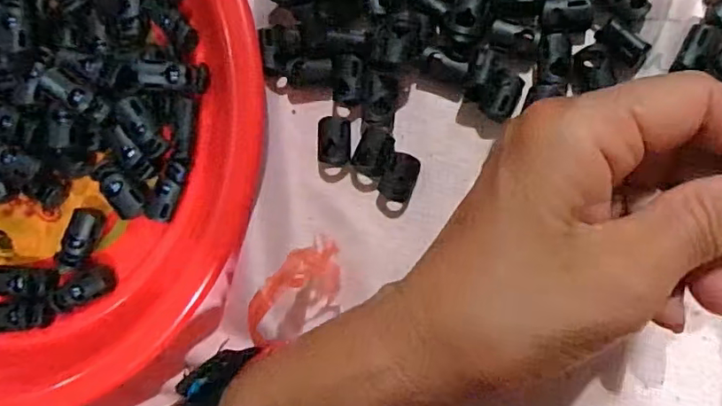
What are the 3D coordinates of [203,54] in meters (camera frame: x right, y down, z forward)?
(-0.068, -0.065, 0.243)

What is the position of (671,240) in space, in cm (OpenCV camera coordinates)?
(8.4, 1.0, 14.5)

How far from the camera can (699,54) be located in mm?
199

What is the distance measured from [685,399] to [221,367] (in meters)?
0.176

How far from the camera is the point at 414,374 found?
0.154 m

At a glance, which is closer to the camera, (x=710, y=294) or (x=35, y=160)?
(x=710, y=294)

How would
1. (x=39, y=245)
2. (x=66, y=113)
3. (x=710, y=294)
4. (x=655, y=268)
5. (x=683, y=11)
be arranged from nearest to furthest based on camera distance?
(x=655, y=268) → (x=710, y=294) → (x=683, y=11) → (x=66, y=113) → (x=39, y=245)

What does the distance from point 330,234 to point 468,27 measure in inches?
4.03

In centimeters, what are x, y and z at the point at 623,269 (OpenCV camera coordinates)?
(6.8, 1.7, 14.0)

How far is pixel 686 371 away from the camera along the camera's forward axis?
211mm

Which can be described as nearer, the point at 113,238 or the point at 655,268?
the point at 655,268

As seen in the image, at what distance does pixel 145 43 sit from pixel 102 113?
3.6 cm

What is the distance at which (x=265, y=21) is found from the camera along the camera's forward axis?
0.787 ft

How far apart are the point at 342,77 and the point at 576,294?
136 mm

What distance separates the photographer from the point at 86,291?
0.839 ft

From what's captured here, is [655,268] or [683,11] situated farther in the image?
[683,11]

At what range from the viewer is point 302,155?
245 millimetres

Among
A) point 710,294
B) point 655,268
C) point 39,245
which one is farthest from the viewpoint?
point 39,245

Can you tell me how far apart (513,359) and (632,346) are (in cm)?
10.1

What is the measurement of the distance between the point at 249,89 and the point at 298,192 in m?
0.048

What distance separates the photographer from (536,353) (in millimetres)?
142

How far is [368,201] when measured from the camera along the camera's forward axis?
239 mm

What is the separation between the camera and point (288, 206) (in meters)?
0.242
